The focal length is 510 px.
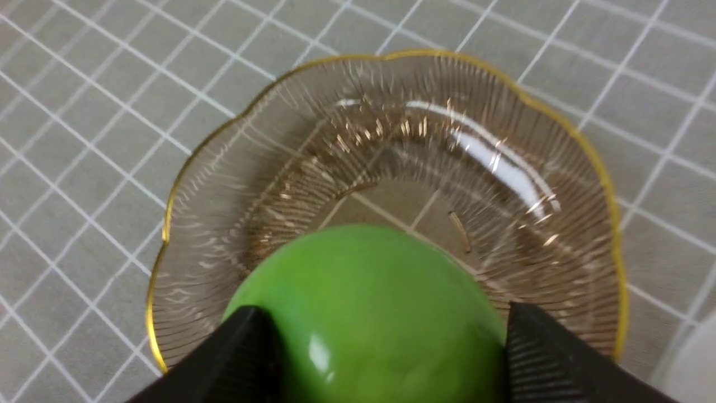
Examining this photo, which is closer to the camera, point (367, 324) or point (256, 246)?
point (367, 324)

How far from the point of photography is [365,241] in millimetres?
112

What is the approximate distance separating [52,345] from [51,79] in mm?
179

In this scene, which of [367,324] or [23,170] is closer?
[367,324]

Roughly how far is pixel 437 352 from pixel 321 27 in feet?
0.902

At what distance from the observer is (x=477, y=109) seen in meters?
0.256

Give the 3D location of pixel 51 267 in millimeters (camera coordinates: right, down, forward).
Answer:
(-174, 35, 289)

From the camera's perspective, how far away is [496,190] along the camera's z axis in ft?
0.832

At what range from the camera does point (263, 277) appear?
115 mm

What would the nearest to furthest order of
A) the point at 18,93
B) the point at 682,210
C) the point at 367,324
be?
the point at 367,324 → the point at 682,210 → the point at 18,93

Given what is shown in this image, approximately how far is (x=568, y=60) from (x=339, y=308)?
0.771 ft

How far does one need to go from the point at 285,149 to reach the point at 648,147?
18.4 centimetres

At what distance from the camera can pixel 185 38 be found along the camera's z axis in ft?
1.117

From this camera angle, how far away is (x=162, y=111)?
319 millimetres

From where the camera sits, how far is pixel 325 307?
100mm

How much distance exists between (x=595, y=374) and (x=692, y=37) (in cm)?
25.4

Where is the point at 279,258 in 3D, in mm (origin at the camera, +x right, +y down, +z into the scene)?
(-18, 12, 116)

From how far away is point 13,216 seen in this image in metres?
0.305

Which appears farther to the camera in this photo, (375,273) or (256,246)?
(256,246)

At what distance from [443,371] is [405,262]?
23 mm

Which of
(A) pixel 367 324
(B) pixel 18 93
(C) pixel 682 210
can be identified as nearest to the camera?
(A) pixel 367 324

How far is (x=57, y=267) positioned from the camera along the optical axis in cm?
28.8

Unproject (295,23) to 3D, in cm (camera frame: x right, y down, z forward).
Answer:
(-4.1, -12.0, 33.3)
